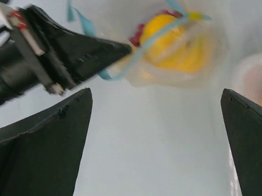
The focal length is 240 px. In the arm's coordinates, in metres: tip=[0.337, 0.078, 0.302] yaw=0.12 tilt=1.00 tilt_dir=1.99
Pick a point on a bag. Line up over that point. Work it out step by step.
Bag: pixel (161, 45)
Where the gripper would land: (231, 80)
Gap right in the picture ≈ -0.081 m
Gap up in the picture ≈ 0.055 m
Picture right, in the arm's axes = (cos(yaw), sin(yaw)) = (cos(0.12), sin(0.12)) = (0.993, 0.120)
Picture up, in the arm's axes = (-sin(yaw), cos(yaw)) = (-0.120, 0.993)
Move = gap right * picture right + gap up * picture up = -0.081 * (0.993, 0.120) + 0.055 * (-0.120, 0.993) = (-0.087, 0.045) m
Goal = tip + move = (0.337, 0.078) + (-0.087, 0.045) = (0.250, 0.123) m
Length of the move = sqrt((-0.087)^2 + 0.045^2) = 0.098 m
Already lined up (within 0.02 m)? 0.098 >= 0.02, so no
